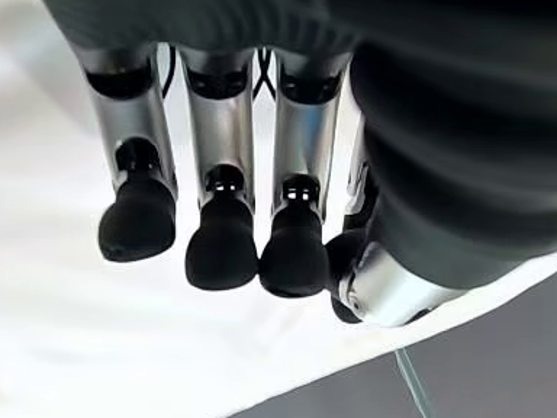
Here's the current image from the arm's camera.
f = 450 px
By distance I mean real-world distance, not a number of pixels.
How far is point (302, 237) located from point (234, 126)? Answer: approx. 3.6 cm
Find the distance between point (299, 196) and the camera. Answer: approx. 13.5 cm
Tell me the distance between the camera and point (234, 126). Answer: approx. 13.2 cm
